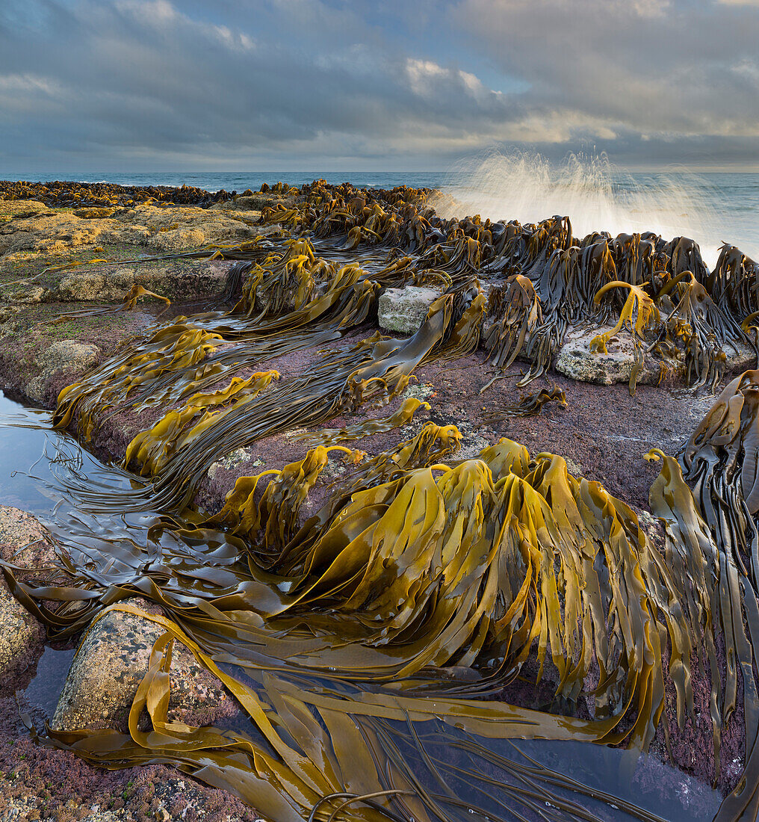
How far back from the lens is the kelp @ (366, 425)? Roughly 2.65 meters.
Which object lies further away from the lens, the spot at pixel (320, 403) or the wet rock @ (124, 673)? The spot at pixel (320, 403).
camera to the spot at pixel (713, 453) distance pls Roughly 2.26 meters.
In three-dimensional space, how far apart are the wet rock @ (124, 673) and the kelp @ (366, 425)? Roughly 1.40 meters.
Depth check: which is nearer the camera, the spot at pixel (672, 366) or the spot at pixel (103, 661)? The spot at pixel (103, 661).
